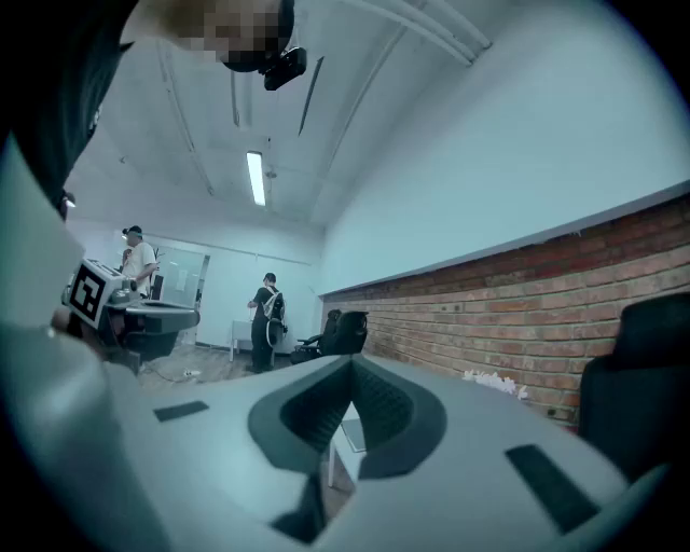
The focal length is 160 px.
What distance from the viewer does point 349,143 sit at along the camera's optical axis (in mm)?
1843

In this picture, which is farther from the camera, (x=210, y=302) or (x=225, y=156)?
(x=210, y=302)

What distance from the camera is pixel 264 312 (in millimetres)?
2353

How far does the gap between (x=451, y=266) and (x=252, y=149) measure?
10.694 ft

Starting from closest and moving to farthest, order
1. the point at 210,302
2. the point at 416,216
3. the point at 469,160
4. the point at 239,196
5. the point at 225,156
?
the point at 469,160 → the point at 416,216 → the point at 225,156 → the point at 210,302 → the point at 239,196

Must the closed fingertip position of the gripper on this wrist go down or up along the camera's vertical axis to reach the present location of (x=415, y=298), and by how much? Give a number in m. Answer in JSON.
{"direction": "down", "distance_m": 0.118}

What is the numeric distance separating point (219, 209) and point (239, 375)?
381.4cm

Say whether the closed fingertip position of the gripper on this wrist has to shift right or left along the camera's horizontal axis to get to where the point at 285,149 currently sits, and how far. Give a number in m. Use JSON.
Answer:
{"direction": "left", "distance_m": 0.986}

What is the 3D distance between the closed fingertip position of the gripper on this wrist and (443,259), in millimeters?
825

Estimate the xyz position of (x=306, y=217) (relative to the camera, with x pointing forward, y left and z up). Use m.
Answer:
(3.893, 1.093, 1.437)

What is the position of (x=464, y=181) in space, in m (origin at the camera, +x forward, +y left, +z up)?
(0.666, -0.587, 0.476)

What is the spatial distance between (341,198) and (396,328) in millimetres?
2681

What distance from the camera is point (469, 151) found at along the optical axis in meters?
0.624

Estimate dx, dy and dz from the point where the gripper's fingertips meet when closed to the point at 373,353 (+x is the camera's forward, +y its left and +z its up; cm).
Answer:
(132.5, -22.9, -69.4)

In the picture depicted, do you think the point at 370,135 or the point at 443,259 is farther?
the point at 370,135

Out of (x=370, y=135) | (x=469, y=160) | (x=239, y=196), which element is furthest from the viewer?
(x=239, y=196)

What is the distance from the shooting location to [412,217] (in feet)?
3.435

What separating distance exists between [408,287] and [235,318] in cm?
358.6

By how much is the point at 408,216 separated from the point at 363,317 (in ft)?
2.752

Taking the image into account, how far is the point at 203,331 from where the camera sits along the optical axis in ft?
8.891

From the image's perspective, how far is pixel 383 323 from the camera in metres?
1.399

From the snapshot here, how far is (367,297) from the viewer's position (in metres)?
1.777

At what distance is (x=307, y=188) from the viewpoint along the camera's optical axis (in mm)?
2875

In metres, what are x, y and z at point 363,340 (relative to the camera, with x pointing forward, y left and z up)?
(1.353, -0.121, -0.578)

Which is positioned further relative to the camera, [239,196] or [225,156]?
[239,196]

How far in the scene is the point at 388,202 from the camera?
138.8cm

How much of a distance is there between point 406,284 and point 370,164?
1792mm
